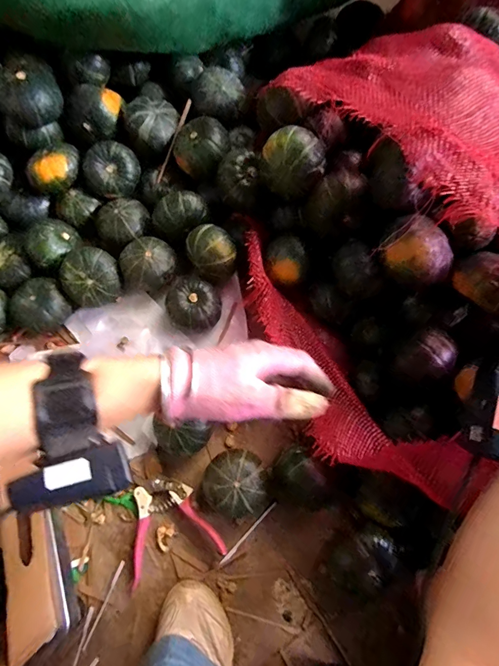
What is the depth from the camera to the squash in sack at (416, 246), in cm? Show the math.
Edge pixels: (379, 250), (452, 250)
Actual size parallel to the image plane: about 9.7 cm
Apparent size = 452 - 379 = 73 px
Focal length: about 370 px
Distance = focal length * actual size / apparent size = 370 * 9.7 / 73 = 49.2 cm
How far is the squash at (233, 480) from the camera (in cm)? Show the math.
Edge pixels: (233, 449), (233, 520)
Actual size parallel to the image plane: about 10.9 cm
Apparent size = 520 - 449 = 71 px
Distance = focal length * actual size / apparent size = 370 * 10.9 / 71 = 56.8 cm
